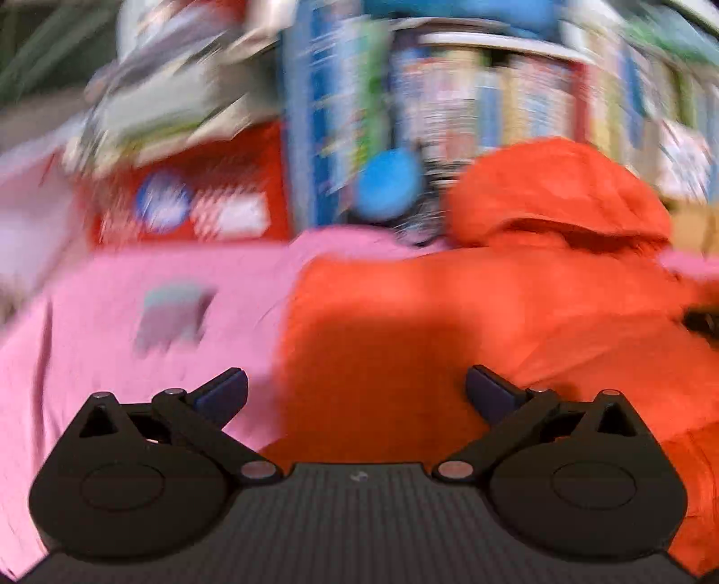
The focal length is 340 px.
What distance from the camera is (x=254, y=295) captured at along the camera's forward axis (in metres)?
0.282

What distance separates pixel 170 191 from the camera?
1.201 feet

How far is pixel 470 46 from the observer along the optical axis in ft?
0.926

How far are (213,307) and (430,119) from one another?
297mm

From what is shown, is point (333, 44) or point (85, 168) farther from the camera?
point (85, 168)

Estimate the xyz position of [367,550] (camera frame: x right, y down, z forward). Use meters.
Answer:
(0.001, 0.039, 0.039)

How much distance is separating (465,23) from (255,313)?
0.371 metres

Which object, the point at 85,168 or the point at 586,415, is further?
the point at 85,168

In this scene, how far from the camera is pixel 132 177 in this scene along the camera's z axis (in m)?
0.359

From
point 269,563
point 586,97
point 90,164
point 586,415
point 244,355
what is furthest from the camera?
point 90,164

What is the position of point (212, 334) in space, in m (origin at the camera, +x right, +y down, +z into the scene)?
(-0.110, 0.032, 0.235)

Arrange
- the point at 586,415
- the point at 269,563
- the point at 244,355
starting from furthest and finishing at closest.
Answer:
1. the point at 244,355
2. the point at 586,415
3. the point at 269,563

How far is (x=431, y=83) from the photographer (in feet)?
1.024

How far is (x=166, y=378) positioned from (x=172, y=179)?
10.96 inches

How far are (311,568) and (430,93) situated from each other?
0.392m

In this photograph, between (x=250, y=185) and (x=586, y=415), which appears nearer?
(x=586, y=415)

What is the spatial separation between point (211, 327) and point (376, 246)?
0.624 ft

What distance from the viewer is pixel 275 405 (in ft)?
0.581

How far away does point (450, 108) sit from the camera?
12.82 inches

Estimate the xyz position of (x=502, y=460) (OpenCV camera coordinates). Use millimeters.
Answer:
(32, 38, 63)

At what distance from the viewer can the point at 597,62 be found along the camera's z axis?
0.274 metres

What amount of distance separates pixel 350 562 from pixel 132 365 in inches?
9.18

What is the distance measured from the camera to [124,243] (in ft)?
1.362
